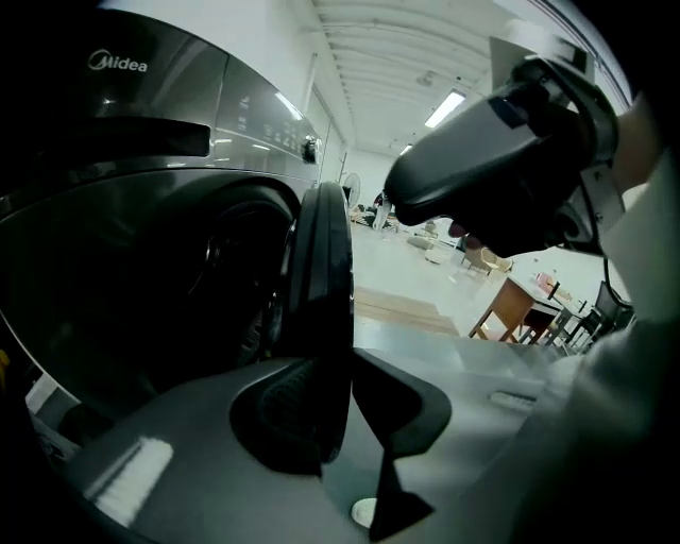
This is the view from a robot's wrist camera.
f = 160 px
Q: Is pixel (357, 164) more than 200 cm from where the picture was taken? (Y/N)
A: Y
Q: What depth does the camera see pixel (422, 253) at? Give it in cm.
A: about 355.1 cm
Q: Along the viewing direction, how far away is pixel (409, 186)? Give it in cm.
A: about 6.9 cm
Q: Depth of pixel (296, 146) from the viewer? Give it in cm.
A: about 25.5 cm
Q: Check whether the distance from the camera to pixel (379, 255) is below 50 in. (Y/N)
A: N
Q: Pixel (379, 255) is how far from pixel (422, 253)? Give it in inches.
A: about 56.0 in
